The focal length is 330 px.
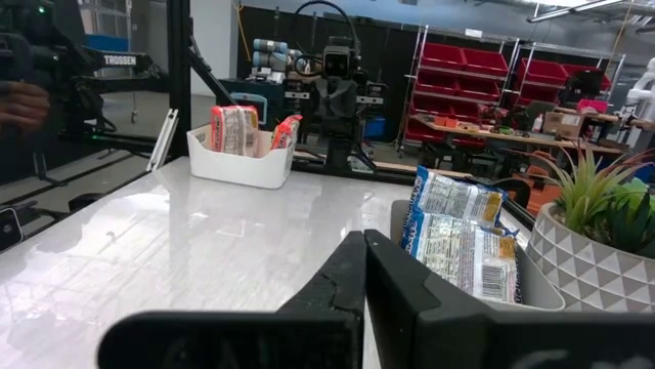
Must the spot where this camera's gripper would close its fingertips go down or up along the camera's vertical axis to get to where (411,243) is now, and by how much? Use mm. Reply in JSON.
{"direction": "down", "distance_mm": 39}

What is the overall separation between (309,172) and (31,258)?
49.3 cm

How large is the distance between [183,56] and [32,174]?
2.734 m

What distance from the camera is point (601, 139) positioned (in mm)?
3154

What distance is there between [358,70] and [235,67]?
4.495 m

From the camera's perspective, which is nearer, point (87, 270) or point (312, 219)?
point (87, 270)

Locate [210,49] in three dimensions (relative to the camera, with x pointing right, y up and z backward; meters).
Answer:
(-1.674, 1.926, -4.635)

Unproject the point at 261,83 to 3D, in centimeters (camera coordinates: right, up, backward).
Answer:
(-55.6, 84.6, -271.5)

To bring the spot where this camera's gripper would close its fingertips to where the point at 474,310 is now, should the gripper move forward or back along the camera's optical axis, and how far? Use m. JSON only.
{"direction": "back", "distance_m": 0.054}

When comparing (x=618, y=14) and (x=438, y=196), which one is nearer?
(x=438, y=196)

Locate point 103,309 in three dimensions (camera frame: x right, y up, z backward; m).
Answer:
(-0.206, -0.111, -0.300)

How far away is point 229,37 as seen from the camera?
4.538m

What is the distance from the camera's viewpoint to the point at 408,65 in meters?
4.260

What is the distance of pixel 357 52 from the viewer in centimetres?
60.5

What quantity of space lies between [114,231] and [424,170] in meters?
0.404

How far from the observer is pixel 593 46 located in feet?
13.845

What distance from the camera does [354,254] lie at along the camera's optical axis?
84 millimetres

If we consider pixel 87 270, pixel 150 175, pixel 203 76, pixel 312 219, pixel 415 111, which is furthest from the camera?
pixel 415 111

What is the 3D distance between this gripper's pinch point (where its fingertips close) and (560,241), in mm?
283

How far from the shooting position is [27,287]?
1.014 feet

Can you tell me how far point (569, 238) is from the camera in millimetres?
295

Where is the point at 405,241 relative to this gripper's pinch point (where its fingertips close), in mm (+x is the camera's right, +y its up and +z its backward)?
(76, -43, -265)

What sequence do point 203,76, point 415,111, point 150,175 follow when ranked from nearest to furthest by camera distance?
point 150,175
point 203,76
point 415,111

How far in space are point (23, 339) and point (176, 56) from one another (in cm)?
56.5

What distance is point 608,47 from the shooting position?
418.4 cm

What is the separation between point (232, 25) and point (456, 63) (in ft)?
9.771

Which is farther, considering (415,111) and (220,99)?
(415,111)
